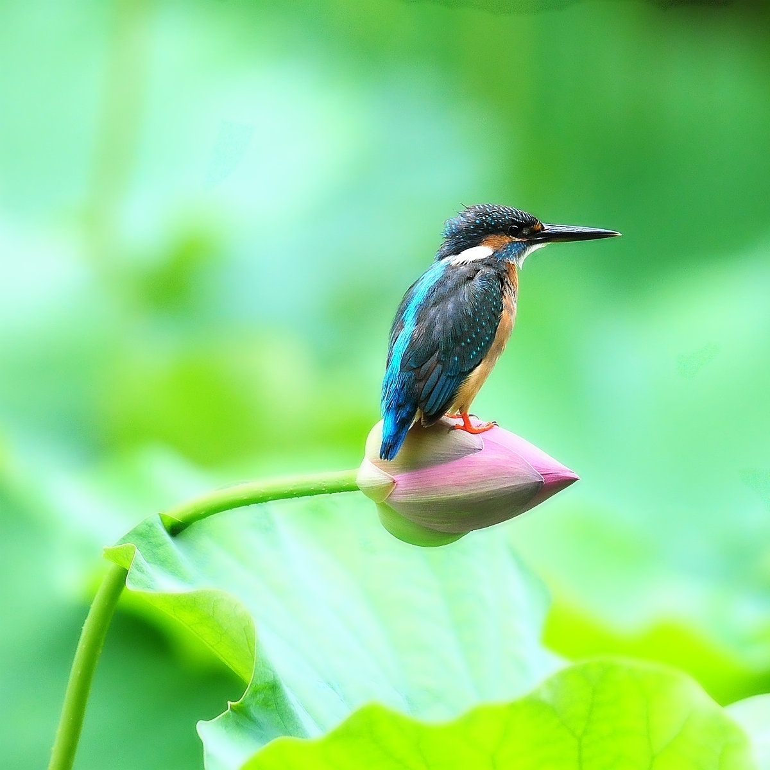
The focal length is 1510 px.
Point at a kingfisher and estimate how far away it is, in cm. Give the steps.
Pixel: (460, 317)
Edges: (381, 456), (522, 212)
Apparent size = sqrt((522 - 381)^2 + (456 - 212)^2) = 282 px
Physical size ≈ 11.3 cm
Distance from the camera = focal length * physical size / apparent size = 1510 * 11.3 / 282 = 60.5 cm
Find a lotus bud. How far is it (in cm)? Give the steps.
Pixel: (456, 482)
Edges: (362, 488), (577, 475)
Apparent size = sqrt((577 - 362)^2 + (488 - 475)^2) = 215 px
Physical size ≈ 8.4 cm
Distance from the camera = focal length * physical size / apparent size = 1510 * 8.4 / 215 = 59.0 cm
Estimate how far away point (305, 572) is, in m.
0.79
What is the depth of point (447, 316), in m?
0.60
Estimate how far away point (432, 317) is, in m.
0.60
